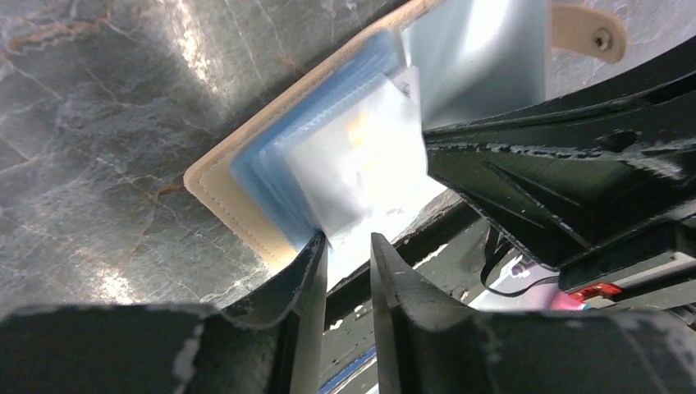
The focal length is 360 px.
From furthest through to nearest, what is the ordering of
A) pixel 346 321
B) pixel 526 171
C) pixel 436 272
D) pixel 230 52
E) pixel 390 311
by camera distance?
1. pixel 436 272
2. pixel 346 321
3. pixel 526 171
4. pixel 230 52
5. pixel 390 311

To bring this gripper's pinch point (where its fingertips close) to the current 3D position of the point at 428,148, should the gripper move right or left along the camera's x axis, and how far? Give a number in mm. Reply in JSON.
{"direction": "right", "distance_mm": 34}

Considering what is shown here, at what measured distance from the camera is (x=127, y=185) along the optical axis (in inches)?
3.93

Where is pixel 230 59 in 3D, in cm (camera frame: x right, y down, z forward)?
(-3.5, -3.9, 10.0)

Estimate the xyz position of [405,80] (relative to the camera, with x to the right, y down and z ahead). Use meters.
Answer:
(0.018, -0.040, 0.121)

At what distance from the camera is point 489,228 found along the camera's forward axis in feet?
0.920

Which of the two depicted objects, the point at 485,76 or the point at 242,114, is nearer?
the point at 242,114

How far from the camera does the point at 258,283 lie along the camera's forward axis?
0.500ft

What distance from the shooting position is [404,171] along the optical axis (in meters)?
0.144

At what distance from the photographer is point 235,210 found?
4.84 inches

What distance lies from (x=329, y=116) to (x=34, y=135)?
0.074 m

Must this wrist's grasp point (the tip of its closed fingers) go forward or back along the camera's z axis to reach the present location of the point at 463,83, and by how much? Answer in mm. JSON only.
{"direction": "forward", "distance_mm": 20}

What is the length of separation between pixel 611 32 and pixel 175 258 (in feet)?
0.619

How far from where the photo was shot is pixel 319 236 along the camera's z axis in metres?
0.137

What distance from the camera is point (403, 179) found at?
0.482 feet

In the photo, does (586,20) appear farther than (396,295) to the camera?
Yes

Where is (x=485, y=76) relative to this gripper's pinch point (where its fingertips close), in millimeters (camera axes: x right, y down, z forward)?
(68, -80, 28)

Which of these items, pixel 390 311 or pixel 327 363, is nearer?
pixel 390 311

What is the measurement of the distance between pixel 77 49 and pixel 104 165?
29 millimetres

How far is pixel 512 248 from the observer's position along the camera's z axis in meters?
0.308

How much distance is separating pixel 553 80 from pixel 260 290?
0.748 ft

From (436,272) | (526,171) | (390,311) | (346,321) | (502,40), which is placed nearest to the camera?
(390,311)

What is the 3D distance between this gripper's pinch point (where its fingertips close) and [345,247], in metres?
0.005

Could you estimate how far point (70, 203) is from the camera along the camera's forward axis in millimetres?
93

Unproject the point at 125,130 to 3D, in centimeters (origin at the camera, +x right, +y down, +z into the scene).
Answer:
(-6.0, -1.8, 9.3)

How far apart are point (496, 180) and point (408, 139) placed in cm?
4.2
